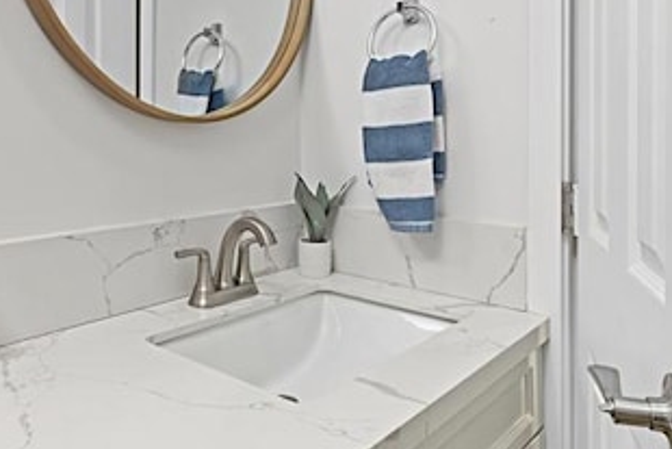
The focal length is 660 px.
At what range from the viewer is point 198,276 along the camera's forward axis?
128 centimetres

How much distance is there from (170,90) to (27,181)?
358mm

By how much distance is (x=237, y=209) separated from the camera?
4.77ft

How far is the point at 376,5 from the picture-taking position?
1492 millimetres

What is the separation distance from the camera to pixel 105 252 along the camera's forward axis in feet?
3.79

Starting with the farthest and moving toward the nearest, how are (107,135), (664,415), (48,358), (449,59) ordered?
(449,59) > (107,135) > (48,358) > (664,415)

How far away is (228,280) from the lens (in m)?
1.34

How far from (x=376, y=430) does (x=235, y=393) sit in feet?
0.66

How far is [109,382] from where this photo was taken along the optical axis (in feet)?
2.91

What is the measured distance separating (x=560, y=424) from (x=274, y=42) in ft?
3.28

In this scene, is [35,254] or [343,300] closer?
[35,254]

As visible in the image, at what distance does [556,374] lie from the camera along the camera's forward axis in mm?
1275

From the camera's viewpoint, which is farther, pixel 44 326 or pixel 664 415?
pixel 44 326

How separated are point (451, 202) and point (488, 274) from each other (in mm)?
168

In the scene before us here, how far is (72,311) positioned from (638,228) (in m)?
0.87

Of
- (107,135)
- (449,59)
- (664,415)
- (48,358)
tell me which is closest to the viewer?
(664,415)

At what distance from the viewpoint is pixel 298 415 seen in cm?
81

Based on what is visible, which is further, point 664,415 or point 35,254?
point 35,254

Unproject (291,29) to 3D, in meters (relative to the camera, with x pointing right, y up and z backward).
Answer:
(-0.11, 0.46, -1.56)

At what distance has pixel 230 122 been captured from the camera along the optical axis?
144 centimetres

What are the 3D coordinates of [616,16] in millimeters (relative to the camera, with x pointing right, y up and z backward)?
(357, 268, -892)

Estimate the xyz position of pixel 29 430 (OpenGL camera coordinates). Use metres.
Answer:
(-0.35, -0.24, -0.73)

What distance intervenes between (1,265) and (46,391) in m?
0.26
